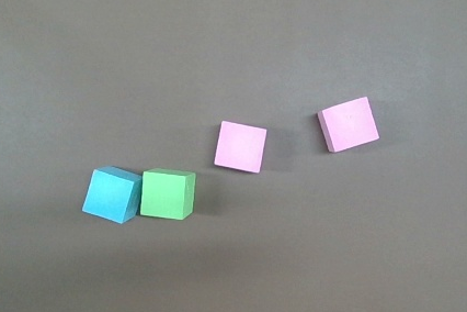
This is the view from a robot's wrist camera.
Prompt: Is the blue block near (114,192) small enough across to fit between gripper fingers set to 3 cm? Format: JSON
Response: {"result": false}

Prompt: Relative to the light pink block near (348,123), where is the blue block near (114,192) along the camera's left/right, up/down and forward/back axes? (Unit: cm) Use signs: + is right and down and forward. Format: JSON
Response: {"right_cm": -31.6, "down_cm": 9.2, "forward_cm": 1.2}

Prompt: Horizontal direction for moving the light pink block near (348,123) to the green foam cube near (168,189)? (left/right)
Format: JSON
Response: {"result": "left"}

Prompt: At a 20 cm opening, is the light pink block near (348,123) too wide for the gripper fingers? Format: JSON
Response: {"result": false}

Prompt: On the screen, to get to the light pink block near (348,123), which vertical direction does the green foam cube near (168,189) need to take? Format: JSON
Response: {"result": "up"}

